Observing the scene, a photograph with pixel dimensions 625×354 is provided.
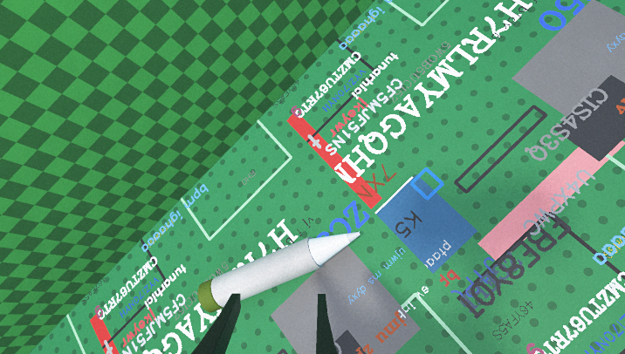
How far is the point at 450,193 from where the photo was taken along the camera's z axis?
24.5cm

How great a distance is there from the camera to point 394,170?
262 mm

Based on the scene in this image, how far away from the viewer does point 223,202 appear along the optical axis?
303mm

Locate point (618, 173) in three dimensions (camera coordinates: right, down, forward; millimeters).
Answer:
(151, -2, 216)

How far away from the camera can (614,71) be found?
0.23 meters

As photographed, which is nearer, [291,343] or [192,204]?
[291,343]

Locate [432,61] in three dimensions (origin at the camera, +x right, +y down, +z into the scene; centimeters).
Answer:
(7.3, -7.1, 27.2)

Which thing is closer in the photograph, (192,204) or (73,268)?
(192,204)

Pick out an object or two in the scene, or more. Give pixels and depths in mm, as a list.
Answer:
- marker (271, 269): 254 mm

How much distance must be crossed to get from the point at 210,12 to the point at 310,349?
14.40 inches

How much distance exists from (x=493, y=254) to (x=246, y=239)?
0.484 ft

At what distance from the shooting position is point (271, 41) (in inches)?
21.81

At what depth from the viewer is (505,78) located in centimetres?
25.1

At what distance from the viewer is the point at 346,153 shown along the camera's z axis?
27.7 centimetres

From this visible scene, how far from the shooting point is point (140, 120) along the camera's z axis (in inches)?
20.31

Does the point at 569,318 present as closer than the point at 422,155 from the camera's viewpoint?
Yes

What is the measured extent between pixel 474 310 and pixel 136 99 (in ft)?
1.35

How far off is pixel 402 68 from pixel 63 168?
1.301ft
